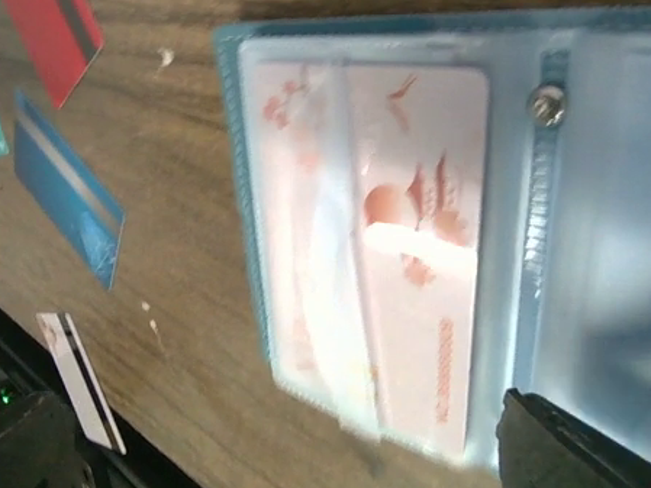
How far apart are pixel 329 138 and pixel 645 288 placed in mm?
63

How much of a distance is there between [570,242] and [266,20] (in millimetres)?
85

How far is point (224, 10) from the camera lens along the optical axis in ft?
0.47

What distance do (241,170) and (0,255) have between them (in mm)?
256

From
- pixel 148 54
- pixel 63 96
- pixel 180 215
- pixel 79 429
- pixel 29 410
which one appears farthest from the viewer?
pixel 79 429

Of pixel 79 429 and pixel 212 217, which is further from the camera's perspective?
pixel 79 429

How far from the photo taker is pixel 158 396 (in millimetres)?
257

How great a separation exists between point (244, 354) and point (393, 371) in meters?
0.08

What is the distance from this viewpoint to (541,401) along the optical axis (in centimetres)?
9.2

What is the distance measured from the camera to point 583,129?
9.0cm

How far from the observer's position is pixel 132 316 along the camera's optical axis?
243 mm

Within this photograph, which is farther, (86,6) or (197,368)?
(197,368)

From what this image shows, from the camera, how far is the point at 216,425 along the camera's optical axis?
9.03 inches

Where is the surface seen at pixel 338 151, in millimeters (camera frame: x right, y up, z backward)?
(3, 19, -118)

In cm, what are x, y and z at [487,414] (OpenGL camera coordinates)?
(3.3, -3.5, -12.2)

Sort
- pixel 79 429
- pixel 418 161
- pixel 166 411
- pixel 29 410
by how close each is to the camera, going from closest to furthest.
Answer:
pixel 29 410
pixel 418 161
pixel 166 411
pixel 79 429

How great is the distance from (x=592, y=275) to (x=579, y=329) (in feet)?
0.04

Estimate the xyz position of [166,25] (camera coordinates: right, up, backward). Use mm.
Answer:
(-46, 64, -158)

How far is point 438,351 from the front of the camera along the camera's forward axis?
122 mm

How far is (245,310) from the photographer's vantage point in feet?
0.61

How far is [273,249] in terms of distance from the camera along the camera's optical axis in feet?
0.47

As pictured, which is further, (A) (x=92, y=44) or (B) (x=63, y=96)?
(B) (x=63, y=96)

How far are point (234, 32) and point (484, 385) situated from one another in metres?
0.10
